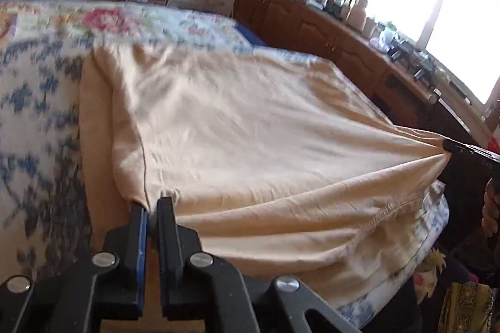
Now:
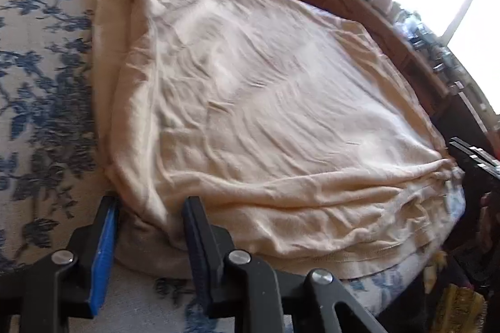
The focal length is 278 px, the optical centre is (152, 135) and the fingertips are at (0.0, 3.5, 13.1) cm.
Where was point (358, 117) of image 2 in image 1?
[331, 158]
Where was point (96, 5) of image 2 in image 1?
[80, 97]
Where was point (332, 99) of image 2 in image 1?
[305, 148]
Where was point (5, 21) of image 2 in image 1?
[1, 120]
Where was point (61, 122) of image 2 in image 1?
[65, 218]
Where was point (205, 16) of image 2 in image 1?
[178, 98]
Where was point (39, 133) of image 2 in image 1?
[48, 230]
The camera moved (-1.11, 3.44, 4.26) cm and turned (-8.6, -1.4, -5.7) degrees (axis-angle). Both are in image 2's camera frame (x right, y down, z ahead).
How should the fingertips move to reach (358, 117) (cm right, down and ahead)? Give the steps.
In image 1: (331, 158)
Lens distortion: too large to triangulate
Depth by eye ≈ 22.2 cm
Right of the camera ≈ 20.7 cm
Down from the camera ≈ -1.7 cm
Offset = (right, down, depth) - fingertips = (20.7, -1.7, 22.2) - (0.0, 3.5, 13.1) = (20.7, -5.2, 9.1) cm
If I closed now, would that point be between the fingertips? no
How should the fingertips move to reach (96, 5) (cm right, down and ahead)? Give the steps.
In image 1: (80, 97)
Lens distortion: too large to triangulate
Depth by eye ≈ 24.8 cm
Right of the camera ≈ -5.5 cm
Down from the camera ≈ -12.7 cm
Offset = (right, down, depth) - fingertips = (-5.5, -12.7, 24.8) - (0.0, 3.5, 13.1) = (-5.5, -16.2, 11.7) cm
If I closed now, would that point be between the fingertips? no
